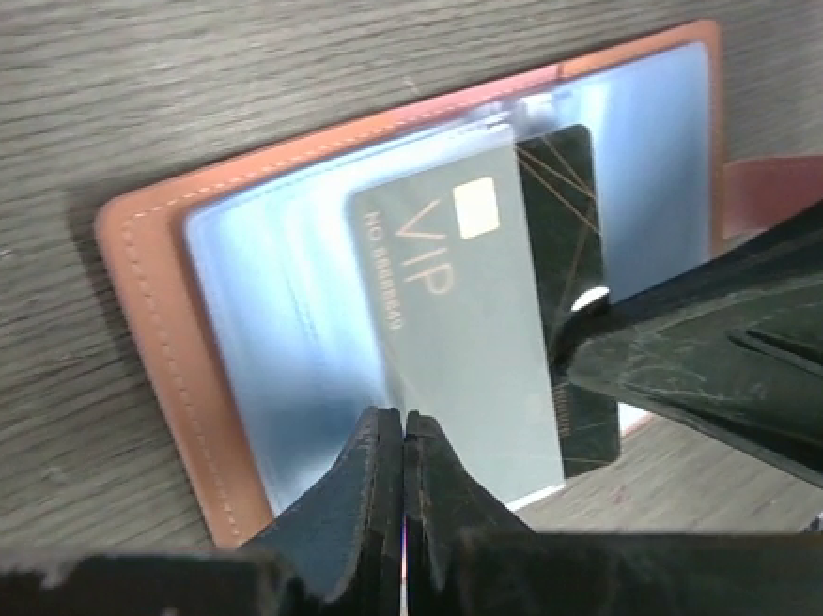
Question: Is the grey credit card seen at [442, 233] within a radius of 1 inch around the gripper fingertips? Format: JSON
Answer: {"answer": false}

